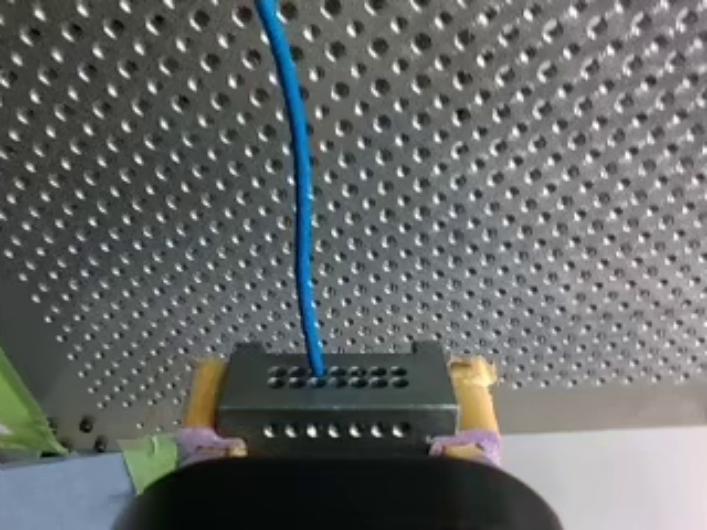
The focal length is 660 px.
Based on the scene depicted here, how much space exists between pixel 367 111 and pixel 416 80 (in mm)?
28

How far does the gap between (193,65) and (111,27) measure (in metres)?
0.04

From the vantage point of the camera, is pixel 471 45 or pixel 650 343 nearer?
pixel 471 45

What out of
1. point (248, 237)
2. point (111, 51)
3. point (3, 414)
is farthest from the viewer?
point (3, 414)

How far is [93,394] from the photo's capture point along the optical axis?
49.7cm

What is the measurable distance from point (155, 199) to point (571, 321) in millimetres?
283

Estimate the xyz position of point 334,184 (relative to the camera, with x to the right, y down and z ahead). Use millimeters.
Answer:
(-10, -45, 370)

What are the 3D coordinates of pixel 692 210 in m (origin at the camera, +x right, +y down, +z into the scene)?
(0.189, -0.030, 0.381)

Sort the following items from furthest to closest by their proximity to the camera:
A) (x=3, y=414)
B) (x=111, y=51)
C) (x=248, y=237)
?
(x=3, y=414)
(x=248, y=237)
(x=111, y=51)

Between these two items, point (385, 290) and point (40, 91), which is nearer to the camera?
point (40, 91)

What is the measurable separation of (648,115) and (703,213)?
0.258ft

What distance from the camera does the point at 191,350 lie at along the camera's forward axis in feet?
1.52

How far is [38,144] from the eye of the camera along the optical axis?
1.148ft

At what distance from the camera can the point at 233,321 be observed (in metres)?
0.44

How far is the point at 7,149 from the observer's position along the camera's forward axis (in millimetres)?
352

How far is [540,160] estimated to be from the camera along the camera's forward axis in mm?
362

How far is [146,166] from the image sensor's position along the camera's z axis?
14.12 inches

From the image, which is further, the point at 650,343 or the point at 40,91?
the point at 650,343

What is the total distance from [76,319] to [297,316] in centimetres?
14.8

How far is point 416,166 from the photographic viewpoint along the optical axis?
1.188 ft

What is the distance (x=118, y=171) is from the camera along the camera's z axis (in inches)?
14.16

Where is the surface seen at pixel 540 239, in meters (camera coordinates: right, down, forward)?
(0.111, -0.015, 0.401)

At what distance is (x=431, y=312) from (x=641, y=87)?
0.594ft
